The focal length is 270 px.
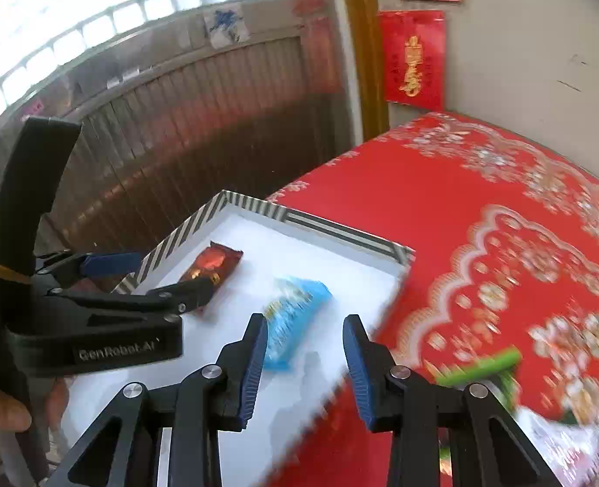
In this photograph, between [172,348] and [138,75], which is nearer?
[172,348]

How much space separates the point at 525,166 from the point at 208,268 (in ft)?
1.585

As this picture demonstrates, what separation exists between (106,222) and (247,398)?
46.9cm

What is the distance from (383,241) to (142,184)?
0.421 metres

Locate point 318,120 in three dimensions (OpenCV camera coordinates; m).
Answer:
(0.045, -0.301, 0.607)

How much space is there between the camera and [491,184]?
0.938 ft

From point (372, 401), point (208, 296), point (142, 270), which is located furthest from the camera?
point (142, 270)

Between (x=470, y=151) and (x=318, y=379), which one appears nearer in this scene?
(x=318, y=379)

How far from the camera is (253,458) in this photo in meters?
0.131

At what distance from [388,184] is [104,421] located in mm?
340

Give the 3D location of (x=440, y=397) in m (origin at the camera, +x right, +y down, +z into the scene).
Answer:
(0.044, 0.048, 0.065)

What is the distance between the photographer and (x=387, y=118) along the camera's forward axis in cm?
66.3

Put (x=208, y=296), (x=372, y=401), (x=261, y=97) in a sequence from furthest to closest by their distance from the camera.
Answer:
(x=261, y=97) → (x=208, y=296) → (x=372, y=401)

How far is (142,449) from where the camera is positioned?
0.045 m

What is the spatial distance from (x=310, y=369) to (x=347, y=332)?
0.086 metres

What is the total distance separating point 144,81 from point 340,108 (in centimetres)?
48.0

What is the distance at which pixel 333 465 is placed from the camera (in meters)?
0.124

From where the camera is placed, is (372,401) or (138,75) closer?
(372,401)

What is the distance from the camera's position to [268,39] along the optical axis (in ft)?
1.352

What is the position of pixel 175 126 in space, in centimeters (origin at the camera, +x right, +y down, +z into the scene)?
(-21.9, -20.9, 40.5)

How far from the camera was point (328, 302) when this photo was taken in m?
0.210

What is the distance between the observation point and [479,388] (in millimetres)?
60

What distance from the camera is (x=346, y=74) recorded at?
1.864 feet
